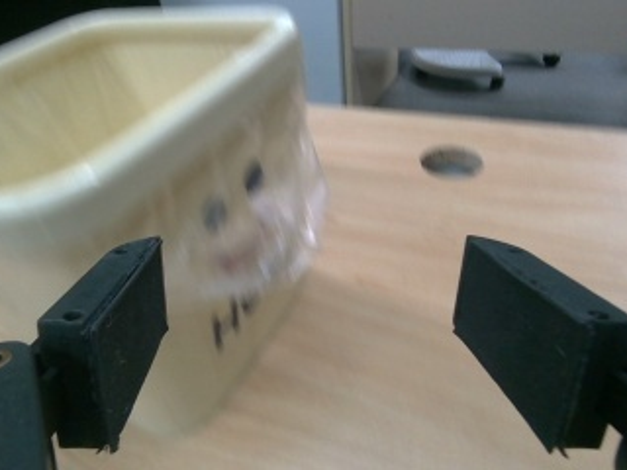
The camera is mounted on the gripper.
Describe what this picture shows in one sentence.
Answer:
Two black gripper fingers are held open above a light wooden surface, with a cream plastic bin on the left and part of a room in the background.
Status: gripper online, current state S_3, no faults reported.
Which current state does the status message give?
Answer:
The current state given is S_3.
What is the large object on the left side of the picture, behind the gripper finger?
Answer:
It is a cream-coloured plastic bin with an open top.
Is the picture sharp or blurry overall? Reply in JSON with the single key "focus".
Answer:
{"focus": "blurry"}
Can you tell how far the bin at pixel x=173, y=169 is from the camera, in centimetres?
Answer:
13.1
